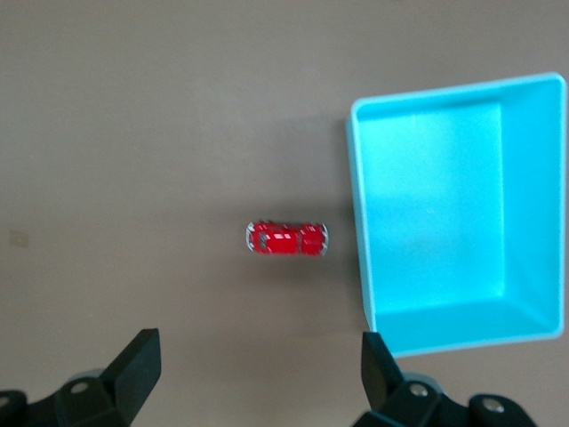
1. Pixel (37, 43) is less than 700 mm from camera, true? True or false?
True.
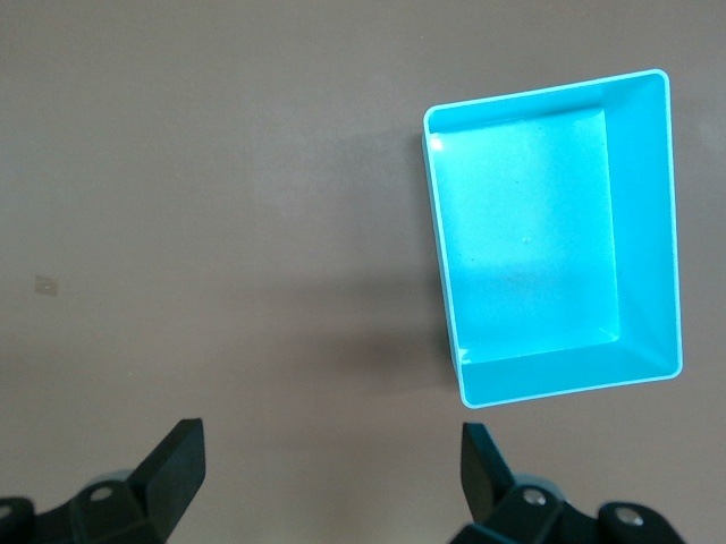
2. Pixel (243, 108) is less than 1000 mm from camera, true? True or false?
True.
